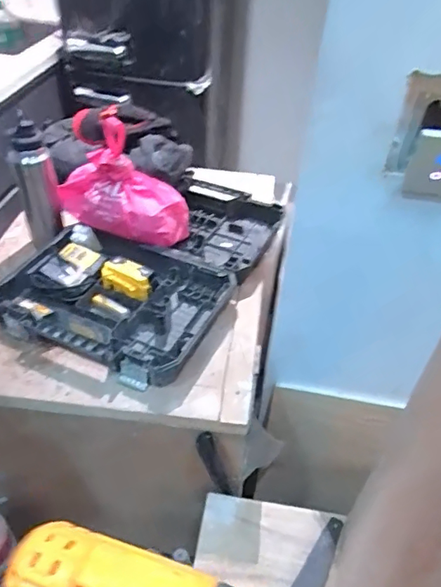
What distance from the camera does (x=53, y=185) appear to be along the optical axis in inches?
45.37

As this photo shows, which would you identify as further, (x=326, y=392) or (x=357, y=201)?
(x=326, y=392)

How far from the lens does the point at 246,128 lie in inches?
85.20

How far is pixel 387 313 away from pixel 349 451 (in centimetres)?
36.7

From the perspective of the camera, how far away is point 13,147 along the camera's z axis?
1.06 metres

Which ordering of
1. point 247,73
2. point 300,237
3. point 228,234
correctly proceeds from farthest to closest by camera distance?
point 247,73, point 228,234, point 300,237

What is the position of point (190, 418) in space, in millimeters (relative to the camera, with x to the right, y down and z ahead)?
(-53, 223, 867)

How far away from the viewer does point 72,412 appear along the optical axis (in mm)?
899

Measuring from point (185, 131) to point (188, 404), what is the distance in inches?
55.57

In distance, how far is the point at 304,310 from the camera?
1.10 metres

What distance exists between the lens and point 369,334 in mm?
1038

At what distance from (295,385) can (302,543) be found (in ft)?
1.11

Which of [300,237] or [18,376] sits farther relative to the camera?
[300,237]

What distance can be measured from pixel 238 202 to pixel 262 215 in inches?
3.16

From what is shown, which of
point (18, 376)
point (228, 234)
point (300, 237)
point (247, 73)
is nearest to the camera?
point (18, 376)

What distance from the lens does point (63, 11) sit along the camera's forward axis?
2.09m

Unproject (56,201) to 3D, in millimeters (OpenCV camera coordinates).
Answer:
(-393, -219, 1212)

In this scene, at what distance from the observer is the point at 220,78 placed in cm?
193.3

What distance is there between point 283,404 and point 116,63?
4.387ft

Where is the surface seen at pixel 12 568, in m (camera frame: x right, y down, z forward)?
(-0.113, 0.150, 0.259)

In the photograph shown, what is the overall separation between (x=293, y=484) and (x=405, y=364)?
462 mm

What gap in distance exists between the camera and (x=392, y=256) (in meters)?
0.96
